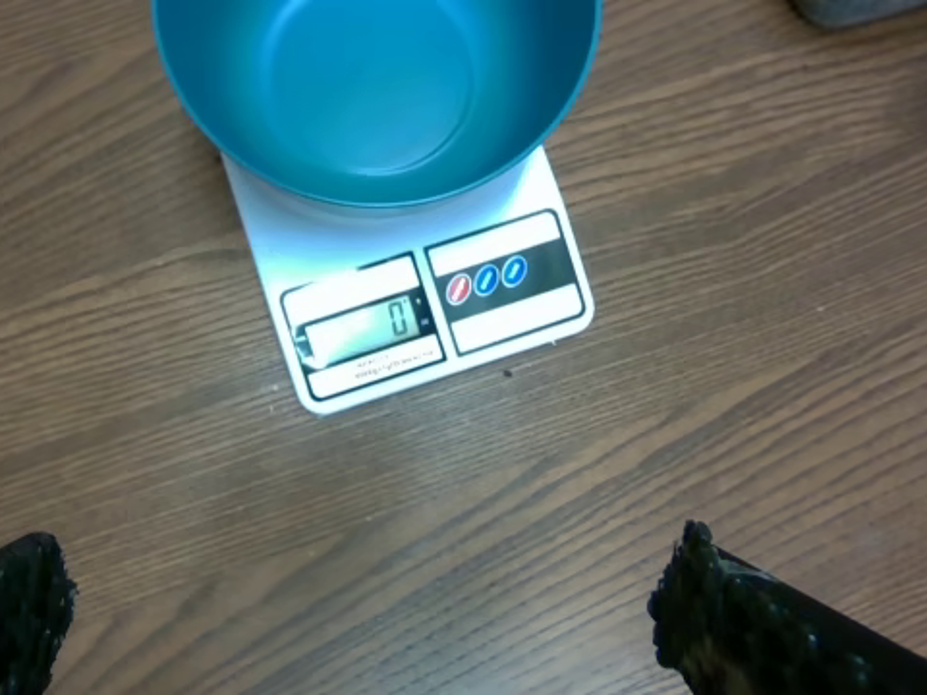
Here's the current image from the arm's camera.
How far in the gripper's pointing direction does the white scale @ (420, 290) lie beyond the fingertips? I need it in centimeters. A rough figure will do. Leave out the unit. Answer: 21
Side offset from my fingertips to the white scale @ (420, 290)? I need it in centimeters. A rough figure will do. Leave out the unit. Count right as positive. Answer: 2
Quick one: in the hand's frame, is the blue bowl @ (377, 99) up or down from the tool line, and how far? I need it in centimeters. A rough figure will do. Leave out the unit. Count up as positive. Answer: 5
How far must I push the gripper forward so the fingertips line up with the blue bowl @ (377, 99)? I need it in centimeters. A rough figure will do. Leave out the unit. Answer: 25
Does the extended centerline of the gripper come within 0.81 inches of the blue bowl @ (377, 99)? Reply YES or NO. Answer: NO.
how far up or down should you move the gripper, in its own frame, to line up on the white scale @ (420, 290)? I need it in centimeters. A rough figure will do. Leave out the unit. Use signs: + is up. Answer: -4
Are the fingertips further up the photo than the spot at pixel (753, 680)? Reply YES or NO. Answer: YES.
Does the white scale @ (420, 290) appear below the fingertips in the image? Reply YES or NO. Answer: NO.
